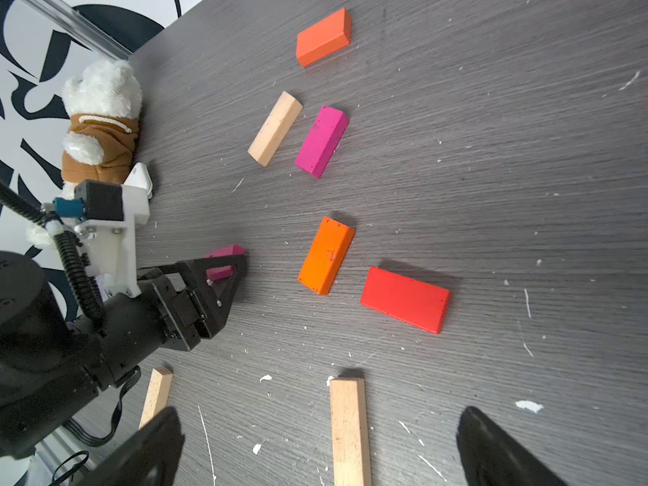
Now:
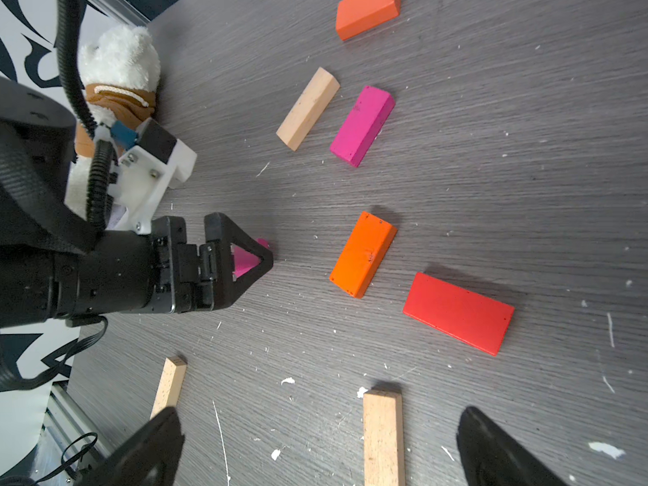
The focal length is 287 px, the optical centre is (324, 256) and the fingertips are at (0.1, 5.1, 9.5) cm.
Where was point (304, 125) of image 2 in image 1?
[272, 143]
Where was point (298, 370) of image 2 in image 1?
[275, 366]
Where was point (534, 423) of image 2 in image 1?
[472, 390]
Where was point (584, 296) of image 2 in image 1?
[506, 276]
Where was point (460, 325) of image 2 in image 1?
[409, 311]
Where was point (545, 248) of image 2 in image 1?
[474, 238]
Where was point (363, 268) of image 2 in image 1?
[326, 268]
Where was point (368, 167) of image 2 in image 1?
[329, 177]
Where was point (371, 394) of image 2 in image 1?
[336, 380]
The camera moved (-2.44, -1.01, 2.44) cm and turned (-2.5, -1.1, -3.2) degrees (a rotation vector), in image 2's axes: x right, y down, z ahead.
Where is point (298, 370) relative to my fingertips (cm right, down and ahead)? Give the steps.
Match in image 1: (275, 366)
Lens distortion: small
Without the rotation = (275, 366) rotated by (2.5, 1.1, 3.2) degrees = (276, 349)
Parallax in x = 276 − 298 = -22 px
Pixels from centre = 276 − 324 = -48 px
Depth = (focal length × move right − pixels from centre × move ahead) ÷ parallax = (287 × (-2.44) − (-48) × 2.44) ÷ (-22) = (-700.28 − (-117.12)) ÷ (-22) = -583.16 ÷ (-22) = 26.5 cm
Right of the camera ≈ -2.4 cm
Down from the camera ≈ 9.8 cm
From the fingertips = (right, down, depth) − fingertips = (-2.4, 9.8, 26.5) − (0.1, 5.1, 9.5) = (-2.5, 4.7, 17.0) cm
Between the fingers? no
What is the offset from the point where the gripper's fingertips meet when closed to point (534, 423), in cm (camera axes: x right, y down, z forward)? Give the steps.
Match in image 1: (472, 390)
Lens distortion: small
Without the rotation = (472, 390) rotated by (2.5, 1.1, 3.2) degrees = (469, 384)
Parallax in x = 469 − 534 = -65 px
Pixels from centre = 469 − 324 = 145 px
Depth = (focal length × move right − pixels from centre × move ahead) ÷ parallax = (287 × (-2.44) − 145 × 2.44) ÷ (-65) = (-700.28 − 353.8) ÷ (-65) = -1054.08 ÷ (-65) = 16.2 cm
Right of the camera ≈ 11.9 cm
Down from the camera ≈ 8.8 cm
From the fingertips = (right, down, depth) − fingertips = (11.9, 8.8, 16.2) − (0.1, 5.1, 9.5) = (11.8, 3.7, 6.7) cm
Between the fingers? no
